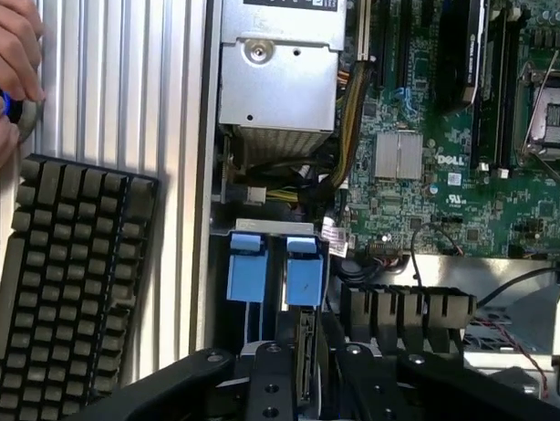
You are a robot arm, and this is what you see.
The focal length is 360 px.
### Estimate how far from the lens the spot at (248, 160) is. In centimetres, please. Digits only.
27.2

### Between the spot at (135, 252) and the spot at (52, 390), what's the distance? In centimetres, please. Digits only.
15.2

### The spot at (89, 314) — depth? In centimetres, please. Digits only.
33.4

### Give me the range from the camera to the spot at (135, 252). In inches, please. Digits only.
13.0

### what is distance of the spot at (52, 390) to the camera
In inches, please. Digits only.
13.0

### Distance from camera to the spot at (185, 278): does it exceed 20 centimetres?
Yes.

